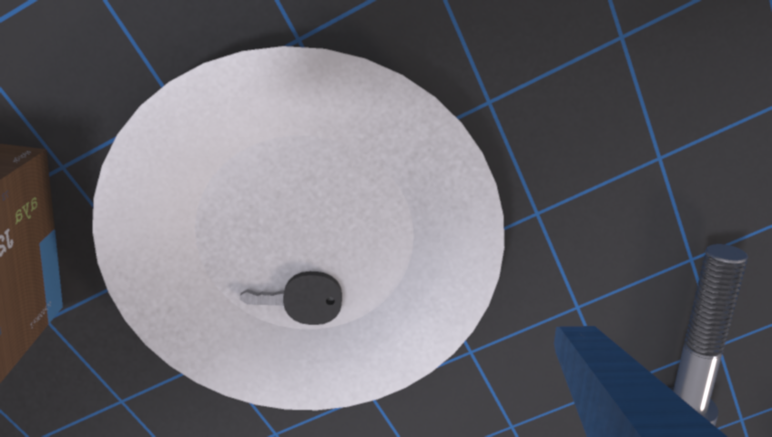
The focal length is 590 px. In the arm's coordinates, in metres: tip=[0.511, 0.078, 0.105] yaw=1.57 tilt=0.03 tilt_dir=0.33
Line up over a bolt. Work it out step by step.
Bolt: at (709, 327)
Where the gripper would land: (320, 136)
Error right in the image ≈ 0.165 m
Error up in the image ≈ -0.083 m
Image right, in the arm's axes = (cos(yaw), sin(yaw)) = (cos(1.57), sin(1.57)) = (0.001, 1.000)
Image up, in the arm's axes = (-sin(yaw), cos(yaw)) = (-1.000, 0.001)
Move = error right × image right + error up × image up = 0.165 × (0.001, 1.000) + (-0.083) × (-1.000, 0.001) = (0.083, 0.165) m
Goal = tip + move = (0.511, 0.078) + (0.083, 0.165) = (0.594, 0.243) m
Length of the move = √(0.083² + 0.165²) = 0.185 m
Already lined up (within 0.02 m)? 0.185 ≥ 0.02, so no
